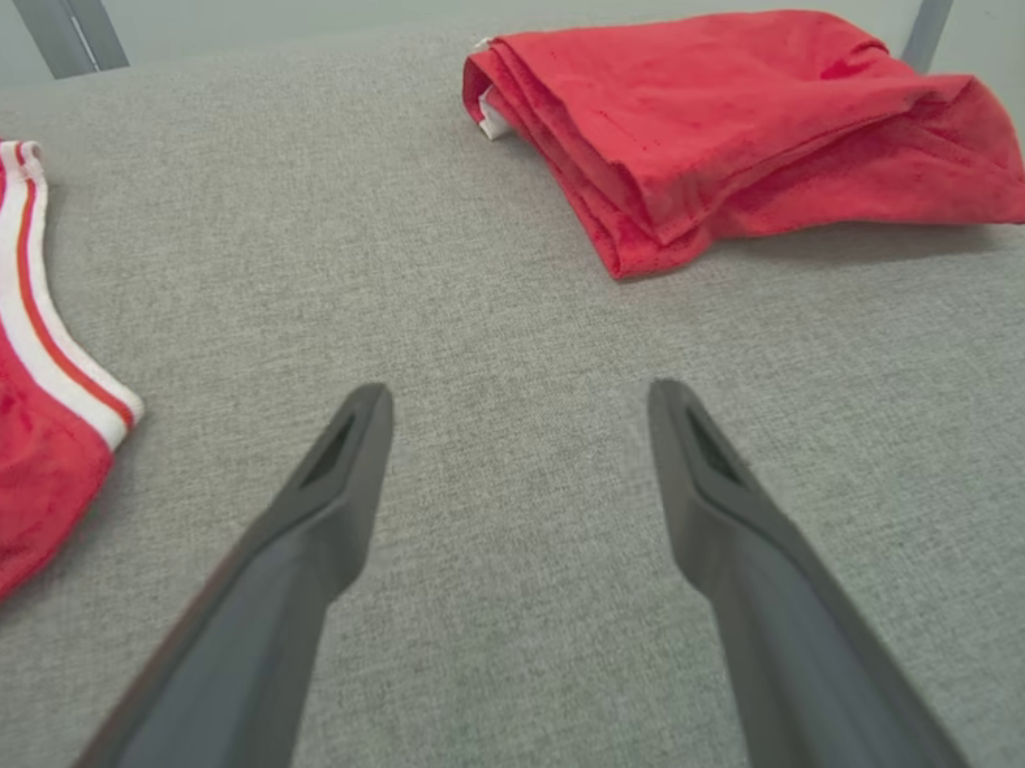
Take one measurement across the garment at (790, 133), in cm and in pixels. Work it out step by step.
True span ≈ 15.2 cm
Edge pixels: (545, 158), (1005, 113)
Apparent span = √((1005 - 545)² + (158 - 113)²) = 462 px
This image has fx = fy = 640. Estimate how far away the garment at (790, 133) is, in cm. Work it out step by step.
Distance from the camera = focal length × true span / apparent span = 640 × 15.2 / 462 = 21.1 cm
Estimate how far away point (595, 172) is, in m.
0.217
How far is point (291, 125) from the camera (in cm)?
27.9
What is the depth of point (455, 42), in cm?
34.2
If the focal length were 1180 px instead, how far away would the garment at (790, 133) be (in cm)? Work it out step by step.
Distance from the camera = focal length × true span / apparent span = 1180 × 15.2 / 462 = 38.8 cm
